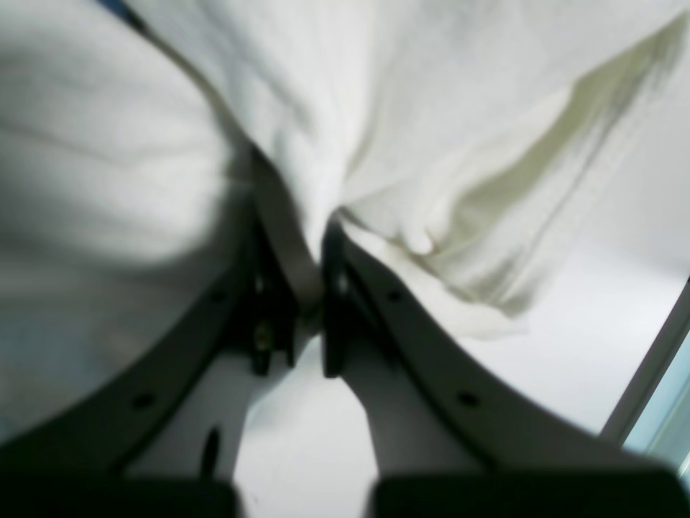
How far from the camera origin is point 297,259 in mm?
95

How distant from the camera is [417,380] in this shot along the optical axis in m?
0.064

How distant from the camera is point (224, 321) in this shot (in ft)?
0.243

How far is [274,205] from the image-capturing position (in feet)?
0.317

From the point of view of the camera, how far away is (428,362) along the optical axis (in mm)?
67

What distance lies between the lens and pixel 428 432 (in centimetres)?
6.1

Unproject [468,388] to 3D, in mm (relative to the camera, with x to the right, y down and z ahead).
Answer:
(19, 20, 63)

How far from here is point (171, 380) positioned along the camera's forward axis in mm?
60

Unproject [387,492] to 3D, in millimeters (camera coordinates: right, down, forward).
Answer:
(4, 23, 39)

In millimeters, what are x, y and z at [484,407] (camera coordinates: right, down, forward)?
(20, 21, 59)

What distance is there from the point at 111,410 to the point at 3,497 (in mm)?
18

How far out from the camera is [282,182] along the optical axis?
0.322 ft

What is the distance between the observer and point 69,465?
43 mm

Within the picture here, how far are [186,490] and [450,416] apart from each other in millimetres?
36
